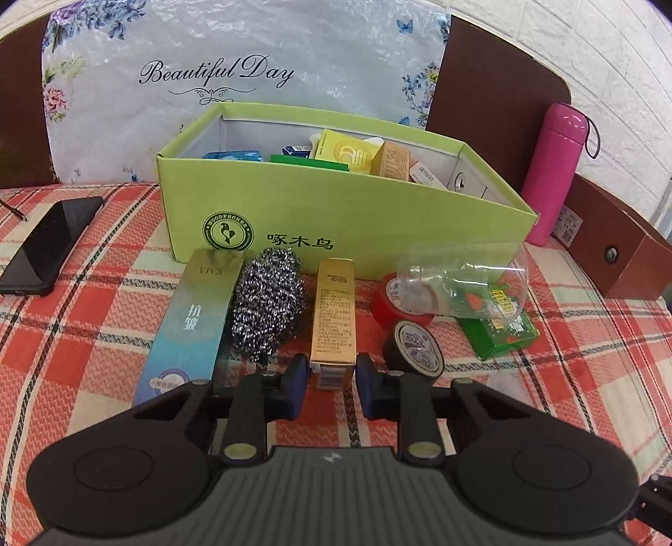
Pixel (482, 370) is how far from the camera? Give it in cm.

Close to 20.2 centimeters.

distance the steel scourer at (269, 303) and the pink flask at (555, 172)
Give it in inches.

Straight line: 14.6 inches.

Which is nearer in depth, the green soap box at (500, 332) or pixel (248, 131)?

Looks like the green soap box at (500, 332).

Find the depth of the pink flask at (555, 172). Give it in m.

Looks like 0.298 meters.

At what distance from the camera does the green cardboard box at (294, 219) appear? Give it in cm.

That's 19.9 centimeters.

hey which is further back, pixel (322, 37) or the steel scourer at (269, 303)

Pixel (322, 37) is further.

